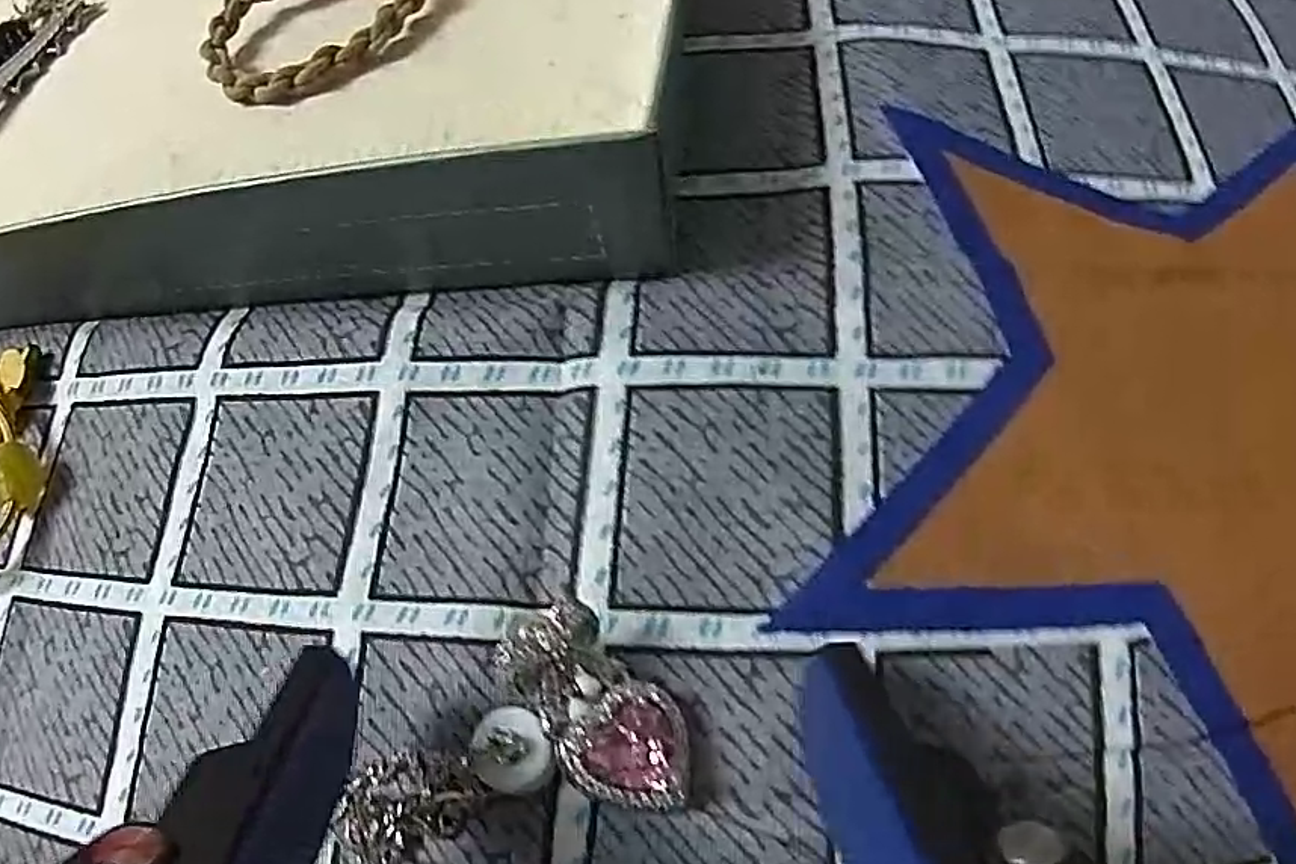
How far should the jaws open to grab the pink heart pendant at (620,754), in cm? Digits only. 1.8
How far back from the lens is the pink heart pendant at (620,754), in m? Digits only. 0.125
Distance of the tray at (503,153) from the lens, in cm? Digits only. 13.6
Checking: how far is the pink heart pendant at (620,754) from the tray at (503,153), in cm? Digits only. 9.0
